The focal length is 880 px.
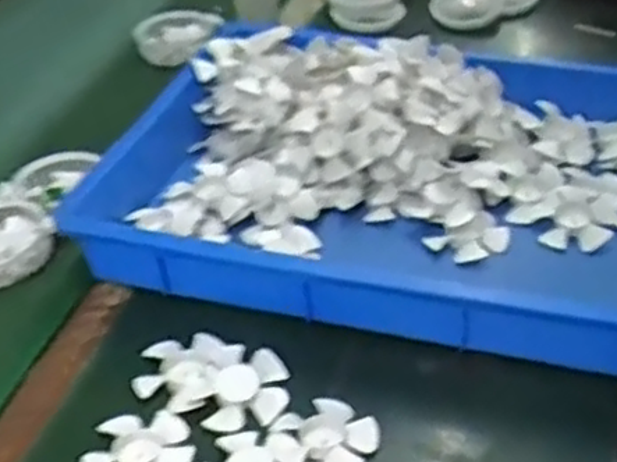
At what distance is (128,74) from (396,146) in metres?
0.441

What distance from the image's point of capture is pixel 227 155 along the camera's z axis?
0.880 m

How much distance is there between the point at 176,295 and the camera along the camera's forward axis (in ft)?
2.426

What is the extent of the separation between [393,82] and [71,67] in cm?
48.5

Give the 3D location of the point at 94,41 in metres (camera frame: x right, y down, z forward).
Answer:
(-0.278, -0.247, 1.193)

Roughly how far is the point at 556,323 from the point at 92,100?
681mm

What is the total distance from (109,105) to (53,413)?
52.3 centimetres

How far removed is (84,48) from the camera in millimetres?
1177

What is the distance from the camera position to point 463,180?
2.632ft

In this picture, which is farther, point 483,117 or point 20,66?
point 20,66

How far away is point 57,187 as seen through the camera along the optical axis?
0.850m

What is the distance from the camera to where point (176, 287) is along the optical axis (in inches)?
28.84

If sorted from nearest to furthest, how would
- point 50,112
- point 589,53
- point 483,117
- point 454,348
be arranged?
point 454,348, point 483,117, point 50,112, point 589,53

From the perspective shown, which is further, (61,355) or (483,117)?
(483,117)

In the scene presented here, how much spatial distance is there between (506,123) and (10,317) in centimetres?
49.6

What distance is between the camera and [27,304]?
780 millimetres

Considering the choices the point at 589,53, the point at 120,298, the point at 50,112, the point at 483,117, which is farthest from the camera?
the point at 589,53

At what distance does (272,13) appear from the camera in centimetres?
107.0

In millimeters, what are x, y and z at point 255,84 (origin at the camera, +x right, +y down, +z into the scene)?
(-51, -143, 881)

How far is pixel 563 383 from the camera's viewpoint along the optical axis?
0.645 meters

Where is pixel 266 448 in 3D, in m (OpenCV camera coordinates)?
(-0.029, 0.150, 0.604)

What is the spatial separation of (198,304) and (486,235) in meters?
0.256
